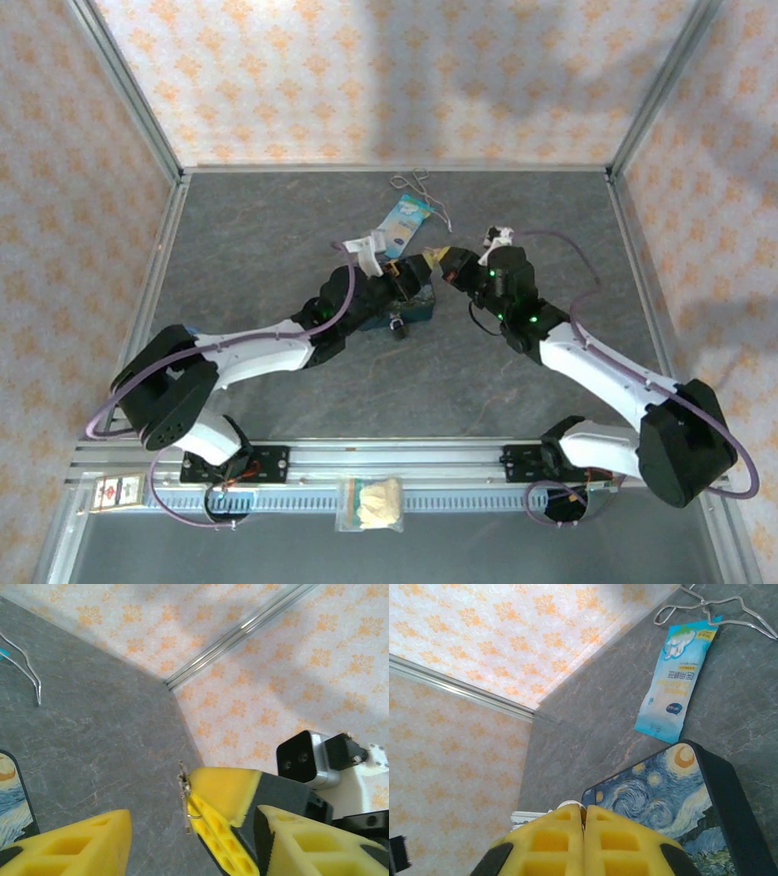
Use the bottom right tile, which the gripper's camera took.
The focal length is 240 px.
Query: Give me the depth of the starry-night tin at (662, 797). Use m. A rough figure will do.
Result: ~0.22 metres
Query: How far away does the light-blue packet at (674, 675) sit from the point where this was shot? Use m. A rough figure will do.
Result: ~0.34 metres
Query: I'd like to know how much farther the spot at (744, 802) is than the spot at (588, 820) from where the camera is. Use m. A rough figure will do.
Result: ~0.14 metres
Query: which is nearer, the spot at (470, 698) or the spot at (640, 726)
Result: The spot at (640, 726)
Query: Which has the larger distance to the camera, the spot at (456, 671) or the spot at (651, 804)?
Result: The spot at (456, 671)
